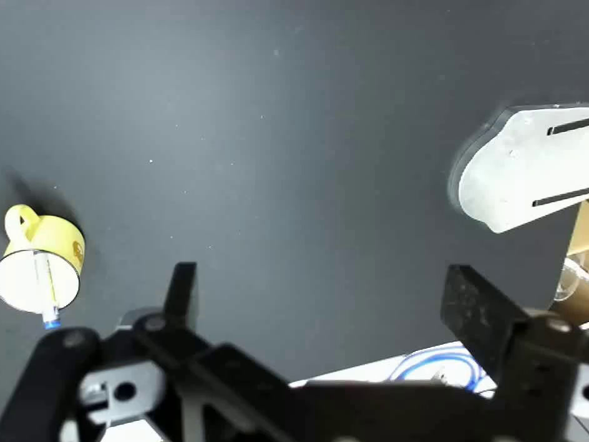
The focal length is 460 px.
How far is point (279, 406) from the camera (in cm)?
8.0
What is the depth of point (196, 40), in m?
0.500
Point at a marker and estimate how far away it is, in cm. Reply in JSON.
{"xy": [46, 287], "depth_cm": 53.7}
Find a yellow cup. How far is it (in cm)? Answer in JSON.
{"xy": [55, 240], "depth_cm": 53.7}
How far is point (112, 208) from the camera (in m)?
0.593
